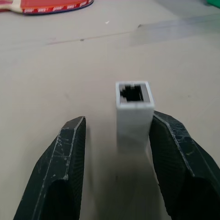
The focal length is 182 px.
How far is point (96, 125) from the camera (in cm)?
11.7
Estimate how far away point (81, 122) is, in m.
0.095
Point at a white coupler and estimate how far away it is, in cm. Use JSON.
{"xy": [135, 114], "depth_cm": 8.3}
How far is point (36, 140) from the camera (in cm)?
11.1
